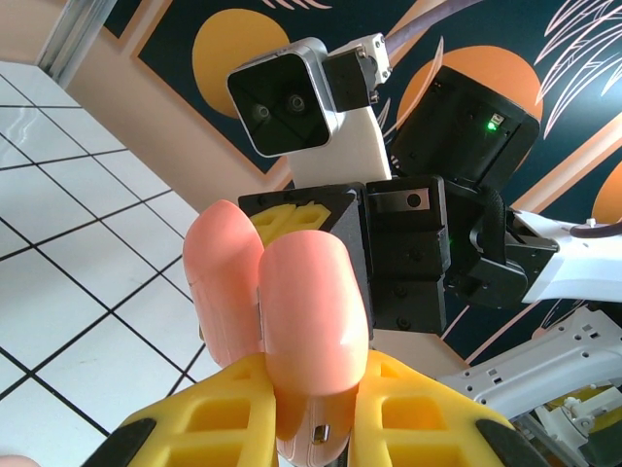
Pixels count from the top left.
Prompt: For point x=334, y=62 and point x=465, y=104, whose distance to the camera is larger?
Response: point x=465, y=104

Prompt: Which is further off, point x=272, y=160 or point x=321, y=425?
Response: point x=272, y=160

